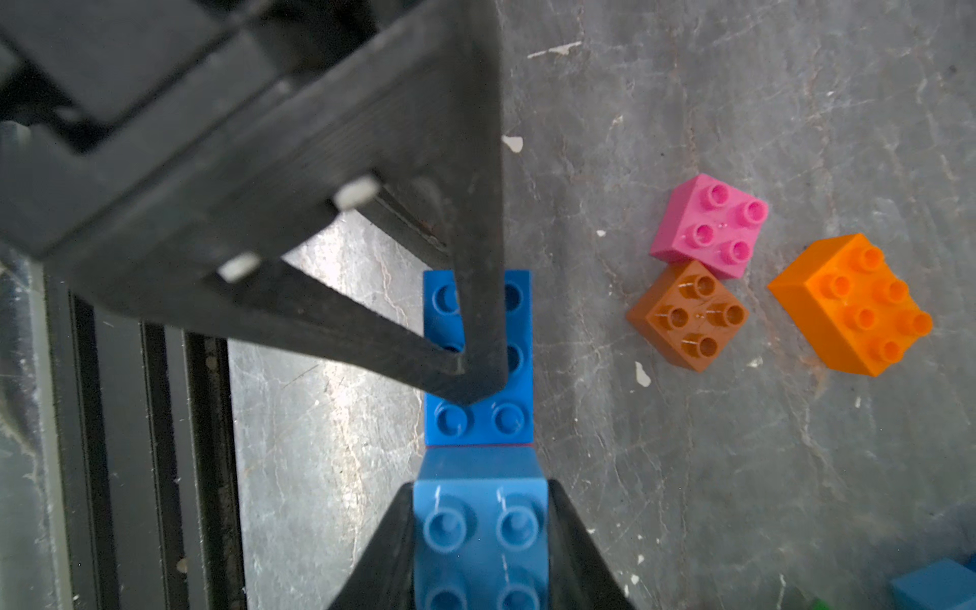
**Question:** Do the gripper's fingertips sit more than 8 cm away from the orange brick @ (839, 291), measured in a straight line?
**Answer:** Yes

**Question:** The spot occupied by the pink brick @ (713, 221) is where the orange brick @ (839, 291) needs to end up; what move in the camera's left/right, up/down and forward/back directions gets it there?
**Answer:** Left: 5.2 cm / up: 2.7 cm / back: 0.0 cm

